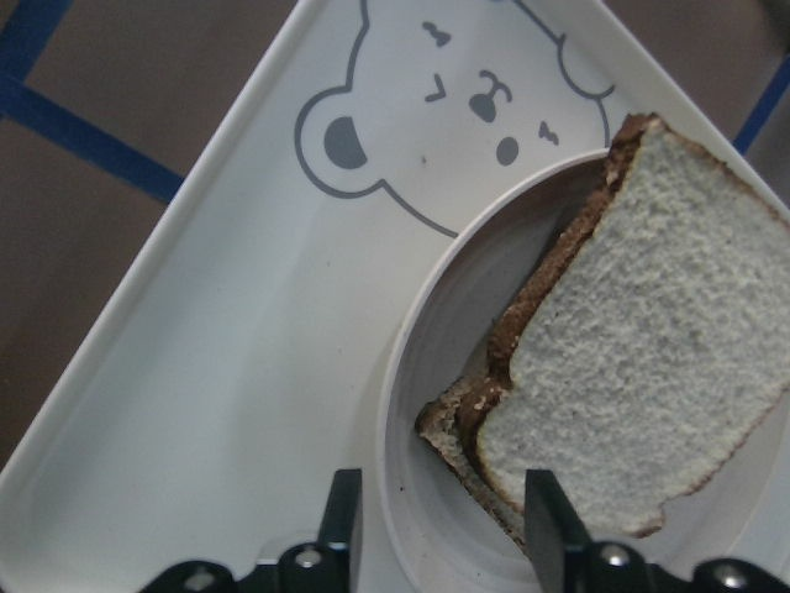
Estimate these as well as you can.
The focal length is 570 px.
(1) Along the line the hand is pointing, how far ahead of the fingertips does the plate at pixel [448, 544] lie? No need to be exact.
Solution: 6 centimetres
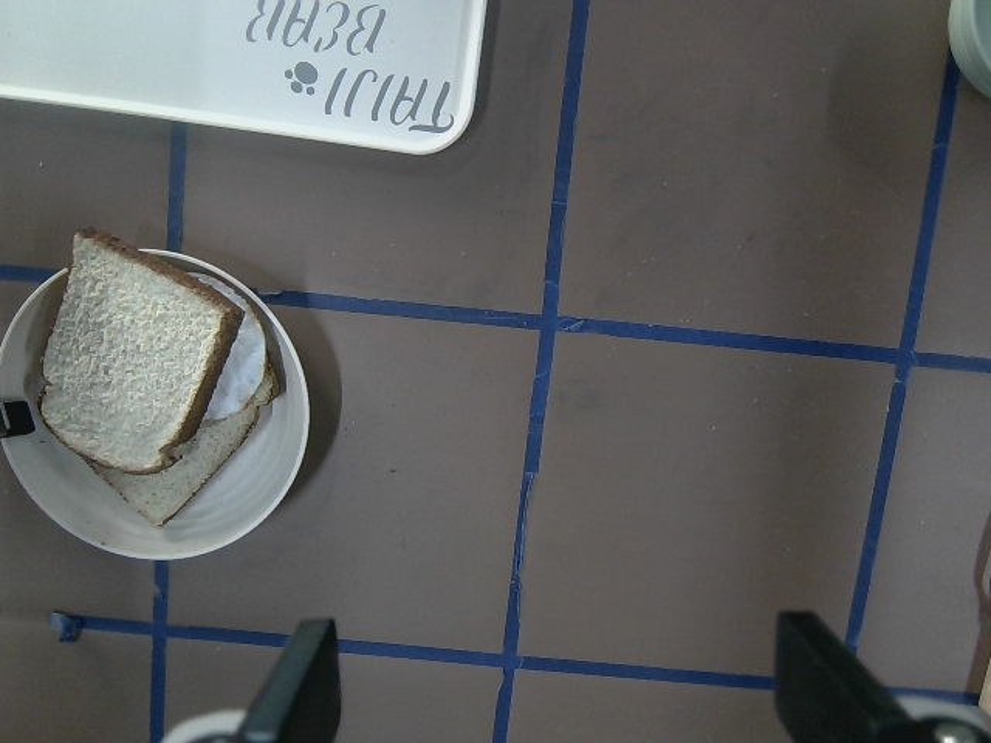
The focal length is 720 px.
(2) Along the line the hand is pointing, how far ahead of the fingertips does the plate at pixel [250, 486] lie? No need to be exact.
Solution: 32 centimetres
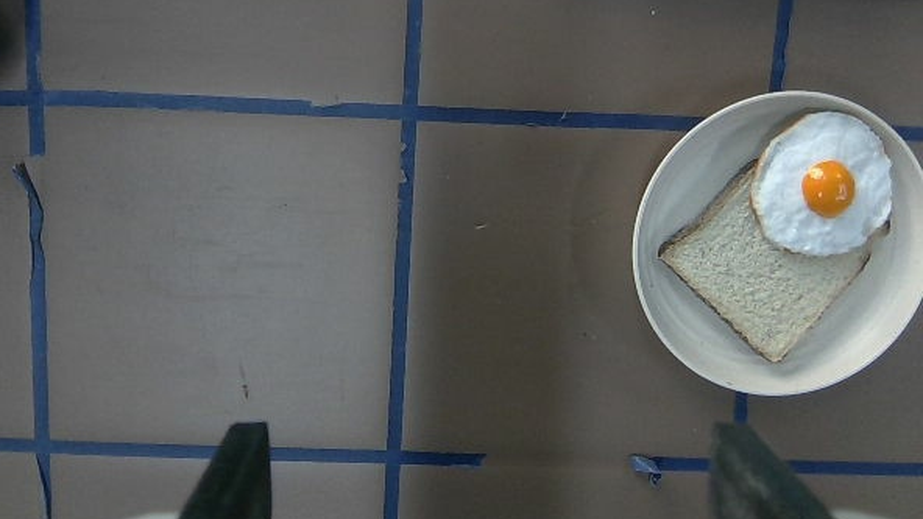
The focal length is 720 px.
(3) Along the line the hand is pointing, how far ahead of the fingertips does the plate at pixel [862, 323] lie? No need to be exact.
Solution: 32 centimetres
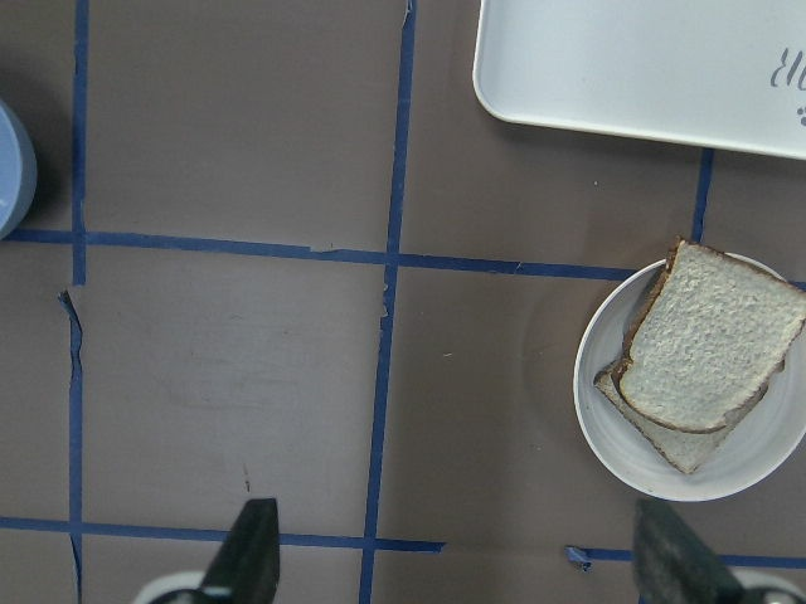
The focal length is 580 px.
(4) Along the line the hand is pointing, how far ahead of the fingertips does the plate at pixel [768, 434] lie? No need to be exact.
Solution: 32 centimetres
